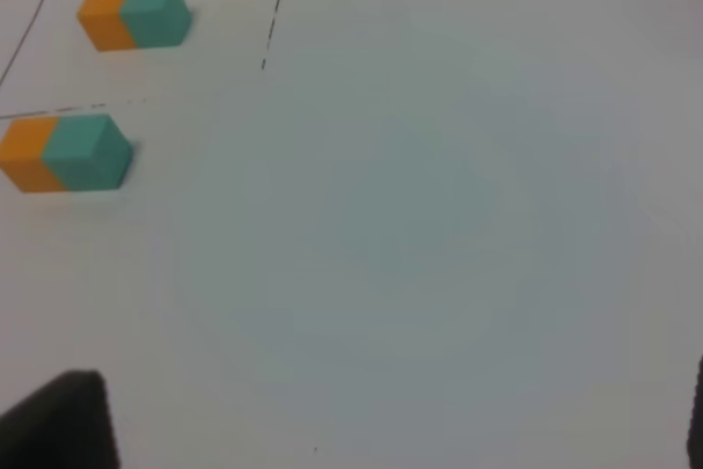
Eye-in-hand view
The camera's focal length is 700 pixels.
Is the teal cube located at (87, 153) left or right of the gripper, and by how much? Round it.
Just about 19 centimetres left.

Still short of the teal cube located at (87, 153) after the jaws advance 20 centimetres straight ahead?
Yes

